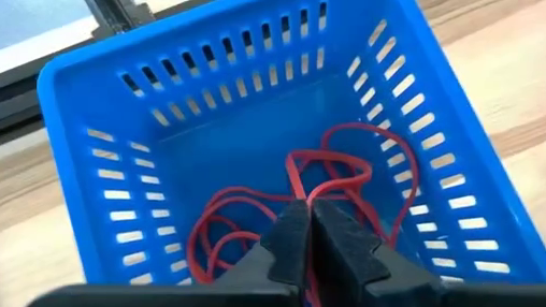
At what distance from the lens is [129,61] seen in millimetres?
108

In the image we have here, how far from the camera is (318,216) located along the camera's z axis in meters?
0.090

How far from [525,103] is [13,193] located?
232 mm

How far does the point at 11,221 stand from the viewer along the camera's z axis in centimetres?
15.1

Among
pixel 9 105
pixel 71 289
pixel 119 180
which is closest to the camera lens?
pixel 71 289

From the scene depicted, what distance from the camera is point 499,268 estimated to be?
105mm

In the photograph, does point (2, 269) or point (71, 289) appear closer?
point (71, 289)

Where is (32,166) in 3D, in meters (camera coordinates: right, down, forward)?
(-0.107, 0.006, 0.156)

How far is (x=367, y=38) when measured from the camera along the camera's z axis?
12.5cm

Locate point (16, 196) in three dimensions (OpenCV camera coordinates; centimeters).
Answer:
(-11.2, 1.9, 15.3)

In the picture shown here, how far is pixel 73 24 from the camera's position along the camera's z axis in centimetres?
16.7

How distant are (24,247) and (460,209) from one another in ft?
0.565

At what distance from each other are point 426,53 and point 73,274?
0.158m

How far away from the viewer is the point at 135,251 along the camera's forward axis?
0.109 metres

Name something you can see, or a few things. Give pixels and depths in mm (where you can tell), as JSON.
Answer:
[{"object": "red rubber band", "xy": [347, 169]}, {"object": "blue basket", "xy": [257, 120], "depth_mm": 153}]

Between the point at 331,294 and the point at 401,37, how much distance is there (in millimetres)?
79

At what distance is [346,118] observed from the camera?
151mm
